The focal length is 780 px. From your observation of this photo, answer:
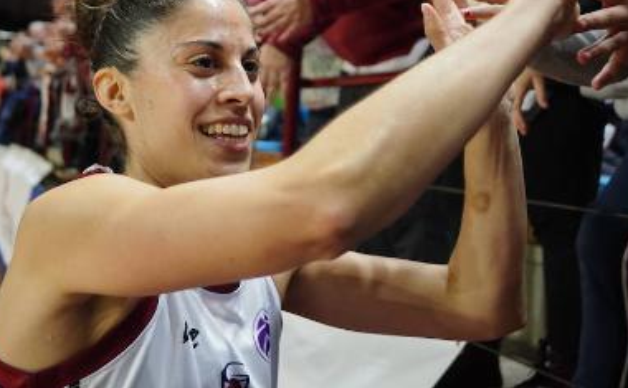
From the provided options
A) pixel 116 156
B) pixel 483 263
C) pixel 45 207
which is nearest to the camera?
pixel 45 207

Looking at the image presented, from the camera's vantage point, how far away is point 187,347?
1.04 metres

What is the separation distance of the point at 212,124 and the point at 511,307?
1.64 feet

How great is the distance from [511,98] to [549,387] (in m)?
0.85

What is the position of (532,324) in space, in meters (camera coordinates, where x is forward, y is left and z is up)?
(3.17, -0.86, -0.51)

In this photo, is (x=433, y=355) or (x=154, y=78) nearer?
(x=154, y=78)

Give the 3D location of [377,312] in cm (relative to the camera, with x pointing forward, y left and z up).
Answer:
(123, -10, -18)

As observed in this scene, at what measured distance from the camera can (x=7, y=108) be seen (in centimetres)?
703

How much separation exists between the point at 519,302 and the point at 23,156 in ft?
14.8

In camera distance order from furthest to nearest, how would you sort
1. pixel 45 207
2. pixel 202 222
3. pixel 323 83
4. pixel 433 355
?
pixel 323 83 > pixel 433 355 > pixel 45 207 > pixel 202 222

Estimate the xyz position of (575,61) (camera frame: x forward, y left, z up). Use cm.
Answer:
(114, -38, 19)

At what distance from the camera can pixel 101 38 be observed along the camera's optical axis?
114 centimetres

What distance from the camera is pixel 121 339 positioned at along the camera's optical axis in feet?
3.20

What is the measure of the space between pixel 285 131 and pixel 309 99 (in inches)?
17.6

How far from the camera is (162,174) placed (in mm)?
1075

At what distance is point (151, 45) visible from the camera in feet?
3.38

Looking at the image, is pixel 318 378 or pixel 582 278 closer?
pixel 582 278

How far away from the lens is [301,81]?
8.20 ft

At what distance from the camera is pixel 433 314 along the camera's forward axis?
1.18m

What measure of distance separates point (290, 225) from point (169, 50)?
0.41 meters

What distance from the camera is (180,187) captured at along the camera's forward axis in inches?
30.4

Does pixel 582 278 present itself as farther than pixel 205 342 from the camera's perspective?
Yes

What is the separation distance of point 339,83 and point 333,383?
34.3 inches
